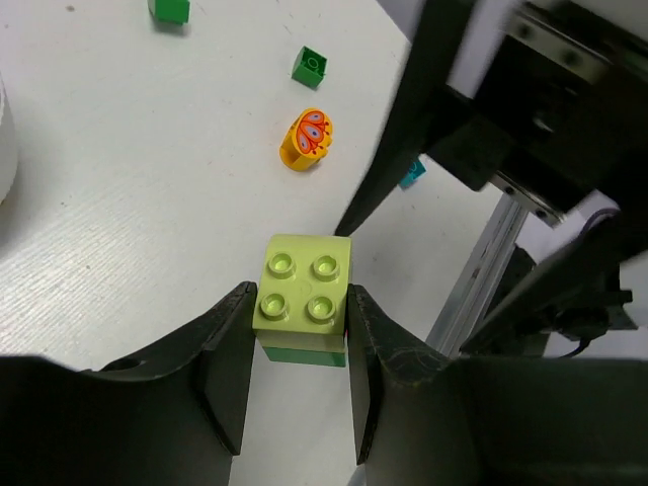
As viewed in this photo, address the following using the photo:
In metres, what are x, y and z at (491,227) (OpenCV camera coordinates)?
(0.253, -0.028, 0.572)

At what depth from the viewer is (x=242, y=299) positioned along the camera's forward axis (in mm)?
124

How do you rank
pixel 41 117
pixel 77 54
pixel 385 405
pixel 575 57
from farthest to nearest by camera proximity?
1. pixel 77 54
2. pixel 41 117
3. pixel 575 57
4. pixel 385 405

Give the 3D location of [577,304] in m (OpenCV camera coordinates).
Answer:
(0.271, 0.059, 0.408)

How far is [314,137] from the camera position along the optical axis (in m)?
0.411

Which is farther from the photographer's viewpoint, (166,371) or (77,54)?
(77,54)

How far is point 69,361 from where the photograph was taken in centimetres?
28.3

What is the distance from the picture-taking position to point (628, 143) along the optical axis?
148 millimetres

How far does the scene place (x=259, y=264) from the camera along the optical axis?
0.377 m

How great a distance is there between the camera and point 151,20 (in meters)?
0.390

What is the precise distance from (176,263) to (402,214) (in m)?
0.275

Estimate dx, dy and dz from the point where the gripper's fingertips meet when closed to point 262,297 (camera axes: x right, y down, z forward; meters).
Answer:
(-0.013, 0.001, -0.010)

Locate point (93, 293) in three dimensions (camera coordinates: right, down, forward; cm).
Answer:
(-17.1, 3.5, 30.2)

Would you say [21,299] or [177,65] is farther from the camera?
[177,65]

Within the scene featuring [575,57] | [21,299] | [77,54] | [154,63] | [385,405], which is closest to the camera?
[385,405]

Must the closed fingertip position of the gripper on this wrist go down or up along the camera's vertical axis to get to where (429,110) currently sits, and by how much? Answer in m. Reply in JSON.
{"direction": "up", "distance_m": 0.080}

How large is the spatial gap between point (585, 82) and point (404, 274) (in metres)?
0.322

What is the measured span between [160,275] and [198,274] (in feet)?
0.104

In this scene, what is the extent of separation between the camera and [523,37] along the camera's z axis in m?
0.155

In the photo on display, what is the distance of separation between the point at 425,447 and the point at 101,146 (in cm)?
36.3

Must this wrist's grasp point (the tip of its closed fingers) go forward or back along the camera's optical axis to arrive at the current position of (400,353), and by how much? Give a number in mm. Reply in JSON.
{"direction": "back", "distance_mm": 67}

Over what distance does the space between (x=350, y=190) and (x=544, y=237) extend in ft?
1.196

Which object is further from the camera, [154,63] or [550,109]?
[154,63]

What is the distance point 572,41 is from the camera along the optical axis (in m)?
0.146

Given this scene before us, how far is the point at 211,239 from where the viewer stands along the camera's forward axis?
1.182 ft

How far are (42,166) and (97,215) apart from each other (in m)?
0.055

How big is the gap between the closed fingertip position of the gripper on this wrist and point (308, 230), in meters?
0.267
